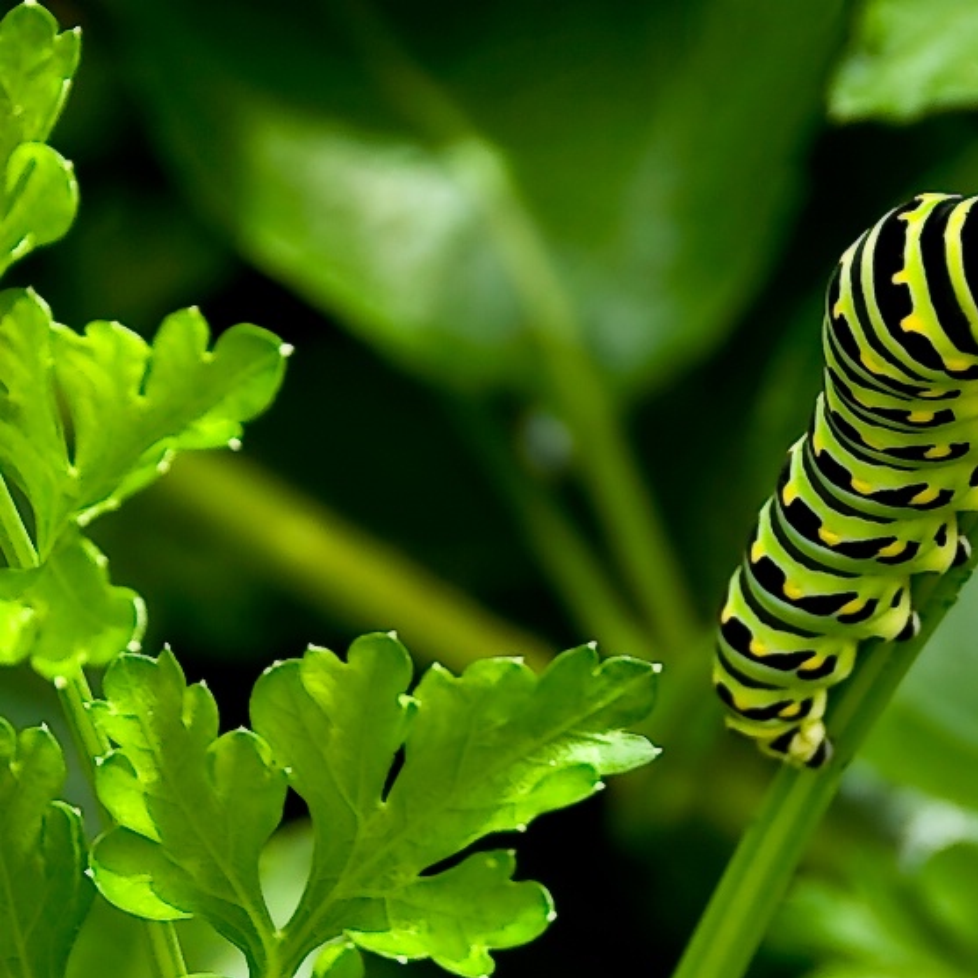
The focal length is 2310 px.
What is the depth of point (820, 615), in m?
0.170
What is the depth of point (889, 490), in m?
0.163
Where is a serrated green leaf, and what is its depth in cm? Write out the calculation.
Position in the image: (185, 806)
Edges: (139, 659), (251, 968)
Apparent size = √((251 - 139)² + (968 - 659)²) = 329 px
True size ≈ 2.0 cm
Depth = focal length × true size / apparent size = 2310 × 2.0 / 329 = 14.0 cm
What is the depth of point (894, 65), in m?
0.186
